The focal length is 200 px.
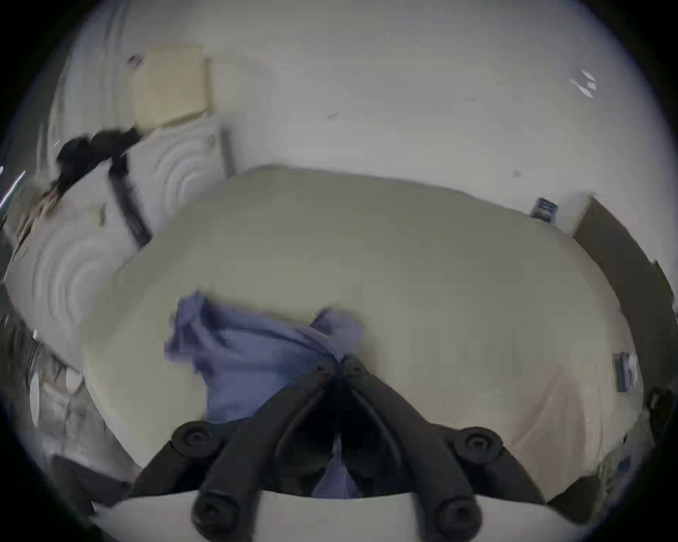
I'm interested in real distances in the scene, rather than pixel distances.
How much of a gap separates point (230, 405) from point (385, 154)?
1.030m

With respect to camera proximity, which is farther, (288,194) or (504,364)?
(288,194)

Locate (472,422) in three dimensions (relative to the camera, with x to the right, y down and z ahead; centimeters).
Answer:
(19.9, 22.6, 20.3)

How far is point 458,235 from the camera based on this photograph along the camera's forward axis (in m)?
0.539

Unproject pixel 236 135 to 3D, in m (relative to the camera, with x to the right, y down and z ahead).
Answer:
(-0.589, -0.780, 0.901)

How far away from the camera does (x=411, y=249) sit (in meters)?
0.479

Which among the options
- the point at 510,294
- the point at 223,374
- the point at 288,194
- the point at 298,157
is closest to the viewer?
the point at 223,374

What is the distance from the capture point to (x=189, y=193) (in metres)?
0.734

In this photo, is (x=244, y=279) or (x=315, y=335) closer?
(x=315, y=335)

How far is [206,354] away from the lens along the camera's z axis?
260mm

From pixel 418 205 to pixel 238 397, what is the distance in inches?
29.11

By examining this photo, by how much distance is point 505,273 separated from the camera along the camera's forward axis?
42.7 cm

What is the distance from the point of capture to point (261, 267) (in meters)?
0.425

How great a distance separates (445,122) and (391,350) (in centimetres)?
94.6

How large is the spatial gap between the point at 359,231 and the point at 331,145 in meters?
0.619

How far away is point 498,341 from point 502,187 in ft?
2.930

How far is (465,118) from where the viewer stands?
614mm

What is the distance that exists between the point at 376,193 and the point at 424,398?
686 millimetres

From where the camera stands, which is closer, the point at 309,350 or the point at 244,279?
the point at 309,350

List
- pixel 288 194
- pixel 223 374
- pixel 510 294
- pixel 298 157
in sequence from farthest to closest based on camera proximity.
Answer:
pixel 298 157 > pixel 288 194 > pixel 510 294 > pixel 223 374

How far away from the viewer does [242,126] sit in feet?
2.822

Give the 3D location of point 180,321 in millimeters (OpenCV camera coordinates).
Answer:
(-283, 90, 285)

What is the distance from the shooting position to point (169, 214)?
0.652 meters
